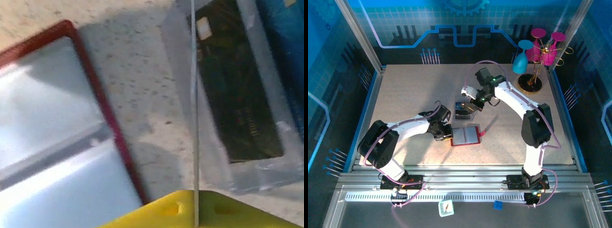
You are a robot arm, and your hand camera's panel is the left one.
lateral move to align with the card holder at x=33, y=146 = 3.9 in to the left.
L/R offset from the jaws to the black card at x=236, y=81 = 0.8 in to the right.
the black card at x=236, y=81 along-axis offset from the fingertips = 3.7 in.
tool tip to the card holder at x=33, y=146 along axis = 4.4 in.
